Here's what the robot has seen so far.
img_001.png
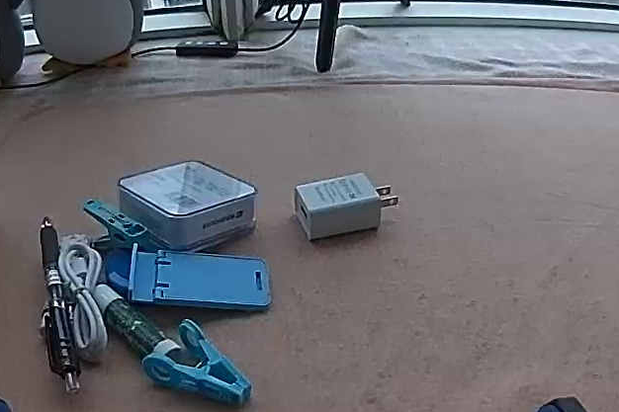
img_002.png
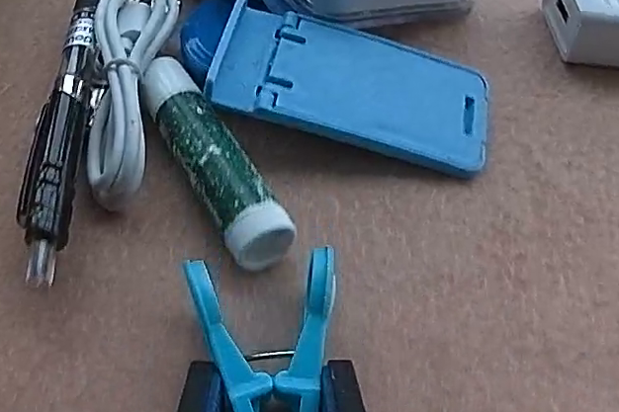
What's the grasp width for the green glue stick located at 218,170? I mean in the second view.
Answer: 1.5 cm
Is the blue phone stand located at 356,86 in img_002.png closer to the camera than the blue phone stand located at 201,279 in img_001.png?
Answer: yes
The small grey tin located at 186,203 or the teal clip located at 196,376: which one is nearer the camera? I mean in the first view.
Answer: the teal clip
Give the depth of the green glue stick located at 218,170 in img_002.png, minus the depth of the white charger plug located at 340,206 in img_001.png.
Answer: -22.3 cm
